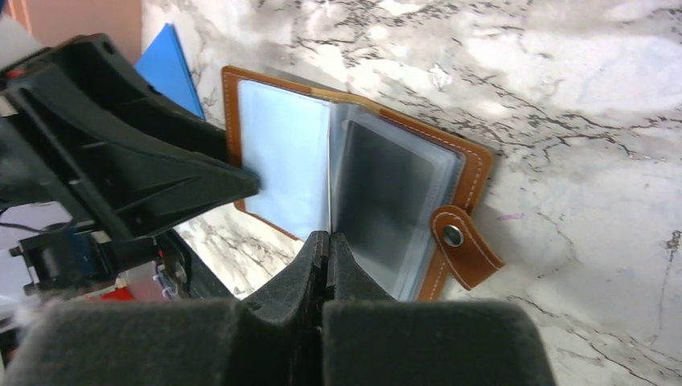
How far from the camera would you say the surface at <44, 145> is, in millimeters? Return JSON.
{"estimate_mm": 172}
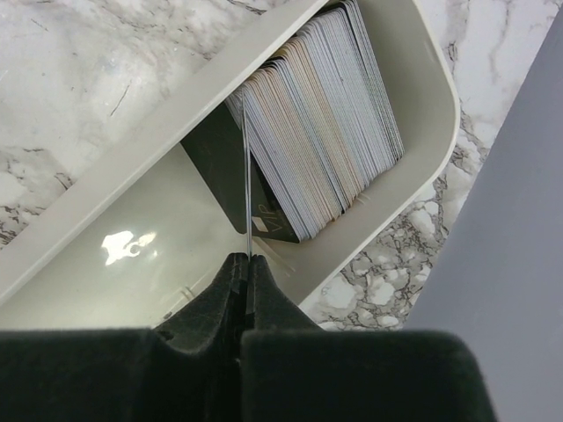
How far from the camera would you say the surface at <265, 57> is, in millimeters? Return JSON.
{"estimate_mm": 135}
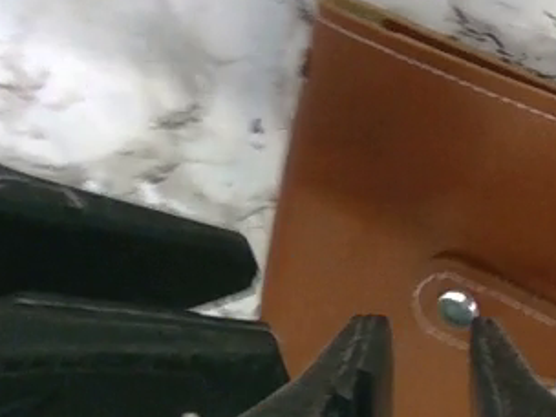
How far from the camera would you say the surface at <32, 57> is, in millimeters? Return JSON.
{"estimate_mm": 245}
